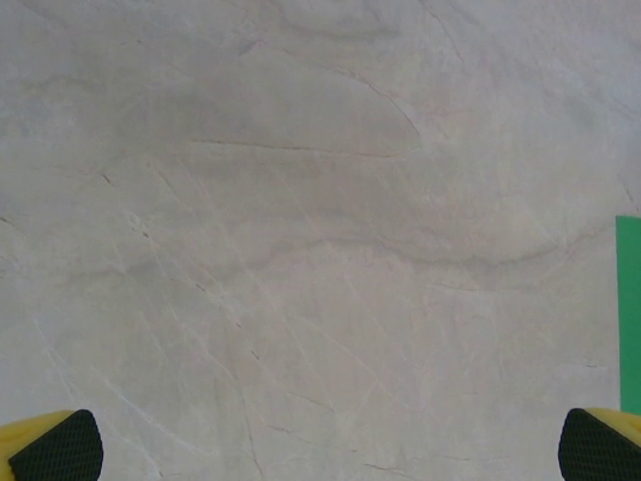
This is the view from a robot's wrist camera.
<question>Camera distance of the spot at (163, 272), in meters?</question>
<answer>~0.202 m</answer>
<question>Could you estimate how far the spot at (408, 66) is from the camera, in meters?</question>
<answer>~0.254 m</answer>
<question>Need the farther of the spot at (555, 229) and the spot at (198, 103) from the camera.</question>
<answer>The spot at (555, 229)</answer>
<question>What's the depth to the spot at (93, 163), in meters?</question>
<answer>~0.196 m</answer>
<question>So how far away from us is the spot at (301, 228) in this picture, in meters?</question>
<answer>~0.225 m</answer>
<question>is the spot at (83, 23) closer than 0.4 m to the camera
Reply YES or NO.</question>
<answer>YES</answer>
